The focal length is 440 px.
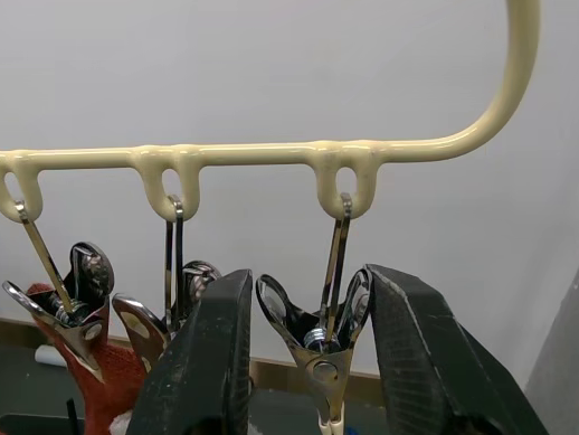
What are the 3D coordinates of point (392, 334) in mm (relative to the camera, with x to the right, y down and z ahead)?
(20, 23, 85)

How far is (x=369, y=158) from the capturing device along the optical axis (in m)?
0.120

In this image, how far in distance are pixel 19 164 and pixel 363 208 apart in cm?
11.1

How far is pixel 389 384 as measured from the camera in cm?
8.4

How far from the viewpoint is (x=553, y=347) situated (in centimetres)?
86.3

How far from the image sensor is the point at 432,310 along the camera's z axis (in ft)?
0.254

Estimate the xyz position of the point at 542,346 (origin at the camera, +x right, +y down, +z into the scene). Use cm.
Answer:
(51.7, 26.3, 89.7)

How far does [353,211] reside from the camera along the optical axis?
131 mm

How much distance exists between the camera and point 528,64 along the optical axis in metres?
0.086

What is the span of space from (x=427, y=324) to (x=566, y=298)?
0.929 meters

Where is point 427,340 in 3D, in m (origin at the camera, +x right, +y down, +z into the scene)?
(0.022, 0.020, 0.070)

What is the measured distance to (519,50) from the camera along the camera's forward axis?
85mm

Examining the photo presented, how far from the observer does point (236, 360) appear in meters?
0.068

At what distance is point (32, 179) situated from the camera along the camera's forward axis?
0.468 feet
